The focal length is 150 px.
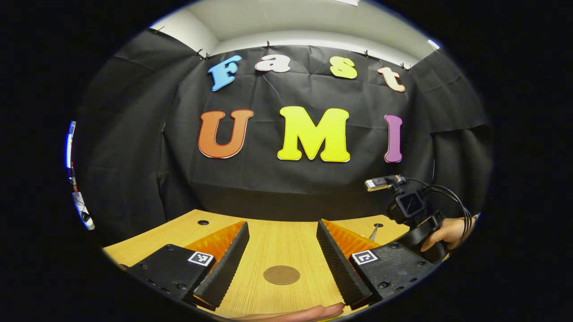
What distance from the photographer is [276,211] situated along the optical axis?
0.617 meters

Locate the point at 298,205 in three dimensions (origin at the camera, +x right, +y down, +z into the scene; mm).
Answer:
(61, 209, 619)

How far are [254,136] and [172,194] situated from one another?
546 mm

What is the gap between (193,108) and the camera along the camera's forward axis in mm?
583

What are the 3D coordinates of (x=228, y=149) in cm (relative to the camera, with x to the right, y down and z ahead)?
(-25.4, -8.1, 61.3)

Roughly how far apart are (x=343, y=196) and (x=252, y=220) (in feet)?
1.445

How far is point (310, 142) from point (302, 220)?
407 mm

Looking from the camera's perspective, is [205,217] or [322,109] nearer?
[205,217]

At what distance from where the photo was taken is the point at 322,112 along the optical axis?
628mm

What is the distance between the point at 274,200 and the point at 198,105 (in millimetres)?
679

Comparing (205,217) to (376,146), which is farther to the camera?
(376,146)

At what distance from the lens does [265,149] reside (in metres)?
0.621

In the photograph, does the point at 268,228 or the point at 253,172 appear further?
the point at 253,172

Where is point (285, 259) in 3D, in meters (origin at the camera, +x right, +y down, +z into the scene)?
(0.002, 0.305, 0.324)

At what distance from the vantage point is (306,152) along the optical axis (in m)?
0.623

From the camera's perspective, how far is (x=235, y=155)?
24.18 inches

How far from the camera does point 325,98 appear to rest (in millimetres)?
632

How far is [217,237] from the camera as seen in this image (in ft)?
0.313

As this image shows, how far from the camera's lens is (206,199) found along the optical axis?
1.988 ft

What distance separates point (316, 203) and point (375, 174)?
0.343 metres

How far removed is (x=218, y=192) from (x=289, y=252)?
0.436 m
